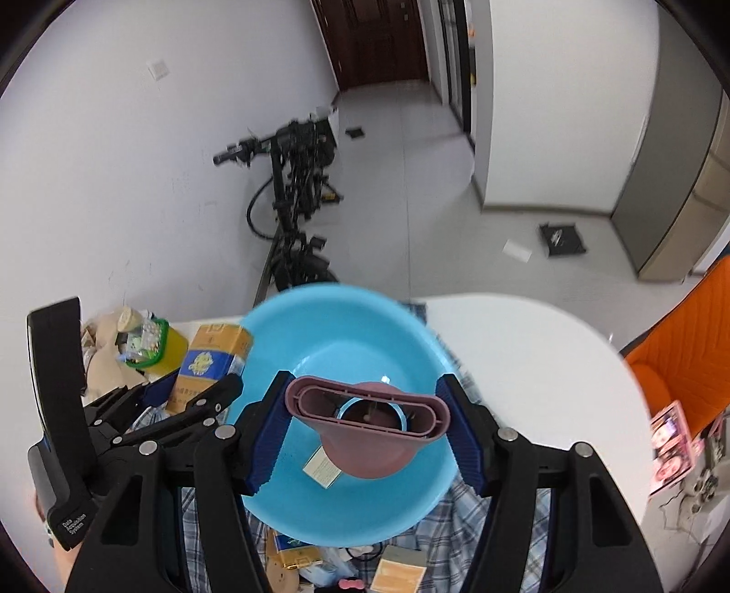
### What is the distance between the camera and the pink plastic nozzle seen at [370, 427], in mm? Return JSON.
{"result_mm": 91}

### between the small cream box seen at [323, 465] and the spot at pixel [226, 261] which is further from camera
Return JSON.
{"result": "spot at pixel [226, 261]"}

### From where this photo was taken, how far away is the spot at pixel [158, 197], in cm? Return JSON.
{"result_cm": 75.1}

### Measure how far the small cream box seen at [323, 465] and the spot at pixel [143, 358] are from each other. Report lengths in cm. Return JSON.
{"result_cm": 40.9}

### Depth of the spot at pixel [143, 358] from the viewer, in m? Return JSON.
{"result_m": 0.421}

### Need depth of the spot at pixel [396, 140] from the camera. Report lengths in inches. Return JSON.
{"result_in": 80.8}

